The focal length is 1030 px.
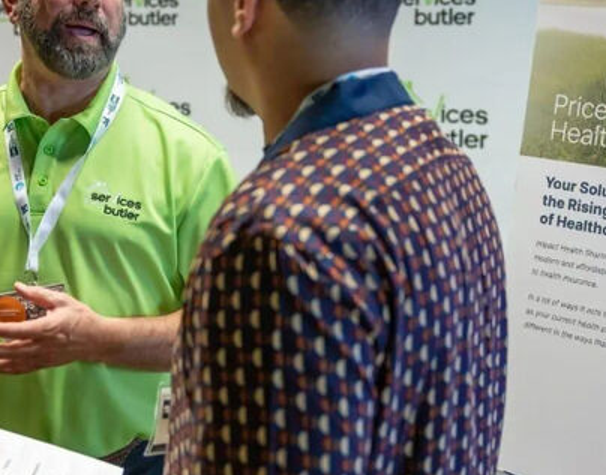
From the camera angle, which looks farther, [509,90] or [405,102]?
[509,90]

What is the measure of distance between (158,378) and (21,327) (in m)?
0.36

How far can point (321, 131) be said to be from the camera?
907 mm

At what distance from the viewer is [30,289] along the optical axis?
1.61 m

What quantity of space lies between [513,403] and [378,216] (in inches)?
48.2

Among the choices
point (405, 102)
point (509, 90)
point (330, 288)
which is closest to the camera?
point (330, 288)

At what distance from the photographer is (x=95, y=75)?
1.85 m

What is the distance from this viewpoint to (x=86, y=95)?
6.17ft

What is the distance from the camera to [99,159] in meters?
1.82

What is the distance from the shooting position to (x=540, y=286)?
193 centimetres

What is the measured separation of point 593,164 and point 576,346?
0.34 m

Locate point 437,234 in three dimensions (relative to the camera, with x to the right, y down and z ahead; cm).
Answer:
(12, 0, 90)

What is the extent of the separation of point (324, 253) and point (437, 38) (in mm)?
2510

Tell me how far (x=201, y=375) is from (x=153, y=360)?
88 centimetres

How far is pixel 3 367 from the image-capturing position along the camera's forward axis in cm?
160

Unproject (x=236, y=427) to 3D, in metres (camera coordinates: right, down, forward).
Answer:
(-0.05, 0.15, 0.82)

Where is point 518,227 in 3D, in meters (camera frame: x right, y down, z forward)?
(0.42, -0.02, 1.98)

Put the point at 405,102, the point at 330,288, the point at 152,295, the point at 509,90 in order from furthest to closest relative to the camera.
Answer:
the point at 509,90 → the point at 152,295 → the point at 405,102 → the point at 330,288

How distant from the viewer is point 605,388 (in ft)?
6.04

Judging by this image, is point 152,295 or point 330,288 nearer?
point 330,288

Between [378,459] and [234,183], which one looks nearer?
[378,459]

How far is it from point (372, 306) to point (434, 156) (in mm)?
193

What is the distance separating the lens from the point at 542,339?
192 centimetres
